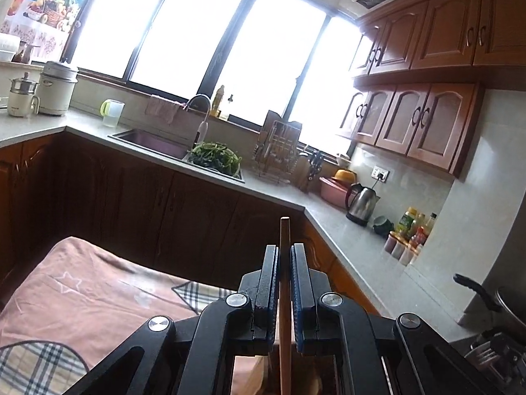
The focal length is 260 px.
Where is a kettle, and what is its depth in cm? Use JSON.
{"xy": [363, 203], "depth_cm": 150.1}
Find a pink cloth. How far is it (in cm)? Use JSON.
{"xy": [84, 298], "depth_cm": 32.4}
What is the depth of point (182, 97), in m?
1.78
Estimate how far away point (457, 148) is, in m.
0.85
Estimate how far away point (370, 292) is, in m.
0.72
